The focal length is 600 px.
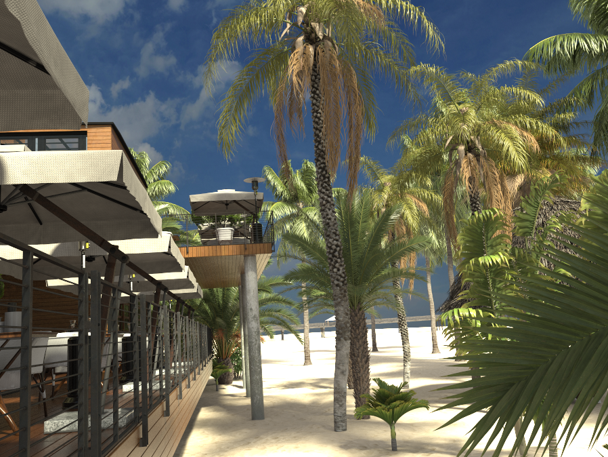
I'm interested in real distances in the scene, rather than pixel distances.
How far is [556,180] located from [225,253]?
10355 millimetres

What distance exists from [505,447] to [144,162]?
36.8 meters

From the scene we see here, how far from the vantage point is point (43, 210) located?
594 cm

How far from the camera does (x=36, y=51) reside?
2150 mm

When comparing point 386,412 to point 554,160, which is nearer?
point 386,412

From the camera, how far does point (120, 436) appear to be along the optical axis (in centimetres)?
395

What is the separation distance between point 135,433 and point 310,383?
24334mm

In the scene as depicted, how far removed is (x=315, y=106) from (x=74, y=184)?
1066 cm

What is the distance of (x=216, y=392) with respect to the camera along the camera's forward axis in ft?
90.6

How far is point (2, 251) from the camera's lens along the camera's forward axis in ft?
23.0

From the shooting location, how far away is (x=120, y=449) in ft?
12.5

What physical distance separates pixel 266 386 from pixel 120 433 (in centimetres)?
2484

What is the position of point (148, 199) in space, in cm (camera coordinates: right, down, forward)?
(-136, -25, 525)

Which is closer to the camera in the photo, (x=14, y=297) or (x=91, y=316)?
(x=91, y=316)

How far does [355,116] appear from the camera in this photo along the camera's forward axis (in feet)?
49.3

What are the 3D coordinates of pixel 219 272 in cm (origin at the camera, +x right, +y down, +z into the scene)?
(-319, 166, 2259)

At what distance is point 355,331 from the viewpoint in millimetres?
16329

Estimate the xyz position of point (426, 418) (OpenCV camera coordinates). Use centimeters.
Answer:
(321, 496, 1581)

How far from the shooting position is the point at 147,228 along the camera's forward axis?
6.28m

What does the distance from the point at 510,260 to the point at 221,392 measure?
63.5 feet

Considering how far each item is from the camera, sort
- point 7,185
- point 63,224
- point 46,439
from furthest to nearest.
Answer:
point 63,224, point 7,185, point 46,439

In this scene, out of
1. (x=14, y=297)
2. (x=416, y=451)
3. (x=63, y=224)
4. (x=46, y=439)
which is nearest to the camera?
(x=46, y=439)

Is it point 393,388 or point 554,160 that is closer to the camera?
point 393,388
